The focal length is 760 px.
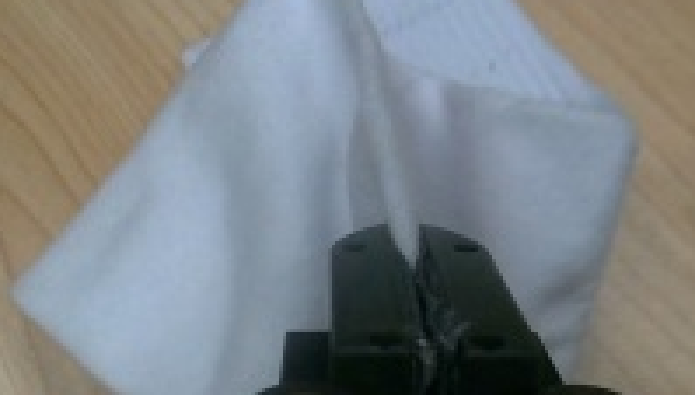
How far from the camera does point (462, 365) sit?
7.5 centimetres

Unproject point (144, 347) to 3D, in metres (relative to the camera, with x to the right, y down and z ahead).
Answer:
(-0.033, 0.024, 0.120)

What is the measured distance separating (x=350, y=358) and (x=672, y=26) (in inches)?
5.36

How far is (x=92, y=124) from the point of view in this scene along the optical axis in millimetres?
163

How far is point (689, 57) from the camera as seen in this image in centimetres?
17.3

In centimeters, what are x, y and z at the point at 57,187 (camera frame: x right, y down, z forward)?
(-6.0, -0.2, 15.6)

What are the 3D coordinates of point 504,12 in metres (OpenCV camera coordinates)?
(0.035, -0.041, 0.173)

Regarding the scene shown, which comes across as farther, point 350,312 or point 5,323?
point 5,323

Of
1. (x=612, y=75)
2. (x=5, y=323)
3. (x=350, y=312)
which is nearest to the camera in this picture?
(x=350, y=312)

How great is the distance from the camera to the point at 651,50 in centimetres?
17.4

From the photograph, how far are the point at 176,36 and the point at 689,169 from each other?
0.115 m

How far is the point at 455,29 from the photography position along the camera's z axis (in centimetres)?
17.1

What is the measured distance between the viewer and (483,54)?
16.7 centimetres

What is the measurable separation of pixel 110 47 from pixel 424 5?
71 mm

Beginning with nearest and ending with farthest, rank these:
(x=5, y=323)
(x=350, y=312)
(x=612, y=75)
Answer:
(x=350, y=312), (x=5, y=323), (x=612, y=75)

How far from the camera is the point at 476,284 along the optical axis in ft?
0.293

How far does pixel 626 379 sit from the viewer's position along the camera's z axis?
13.7 centimetres

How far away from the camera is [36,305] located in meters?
0.134

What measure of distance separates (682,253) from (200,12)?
0.117 meters

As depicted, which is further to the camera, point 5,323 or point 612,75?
point 612,75

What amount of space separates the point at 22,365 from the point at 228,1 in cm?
9.4

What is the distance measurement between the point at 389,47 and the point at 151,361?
0.285 feet
